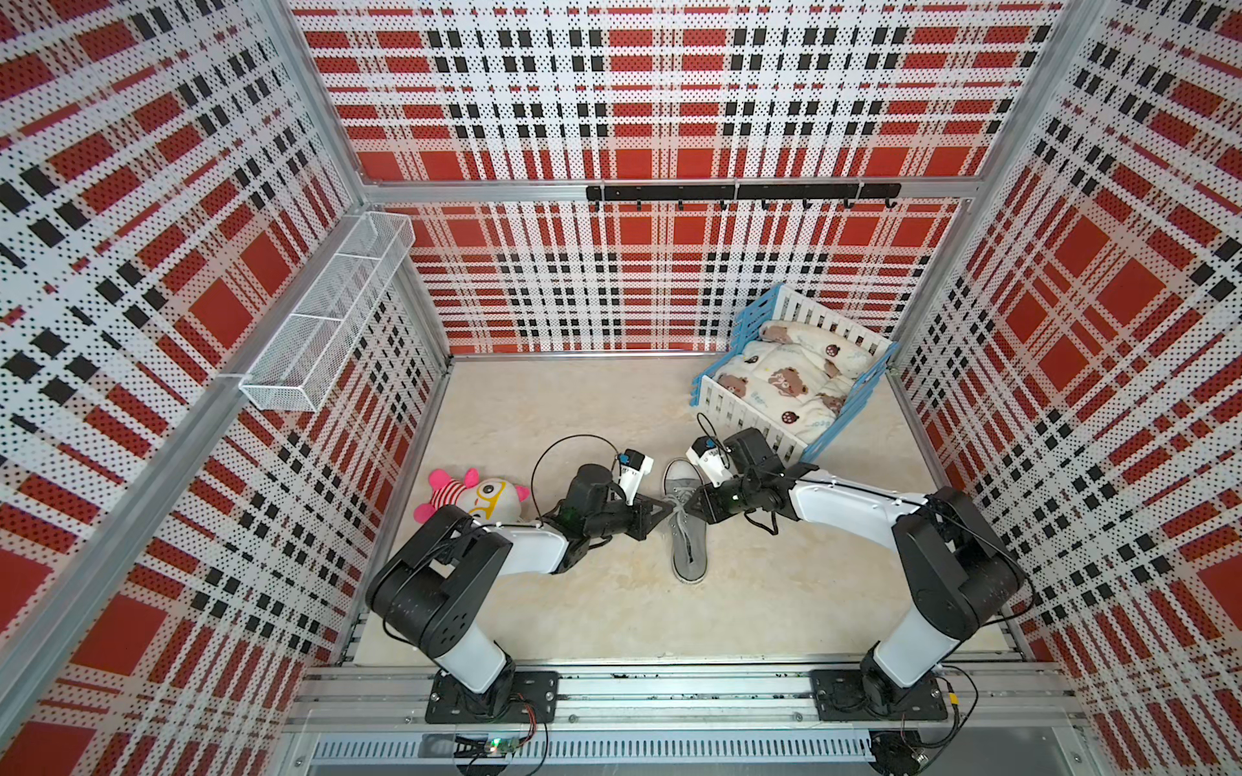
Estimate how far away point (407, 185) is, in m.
0.906
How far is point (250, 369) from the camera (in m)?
0.631
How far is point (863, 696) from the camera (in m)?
0.725
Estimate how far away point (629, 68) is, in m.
0.771
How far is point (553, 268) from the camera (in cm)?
109.6
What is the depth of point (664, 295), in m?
1.160
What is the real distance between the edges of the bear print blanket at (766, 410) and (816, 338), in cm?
20.6
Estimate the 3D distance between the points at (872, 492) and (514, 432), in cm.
78.1
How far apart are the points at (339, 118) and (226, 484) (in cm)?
63.4
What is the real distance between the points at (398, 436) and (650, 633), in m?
0.705
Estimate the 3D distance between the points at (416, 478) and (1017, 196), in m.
1.292
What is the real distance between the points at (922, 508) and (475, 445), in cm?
88.5
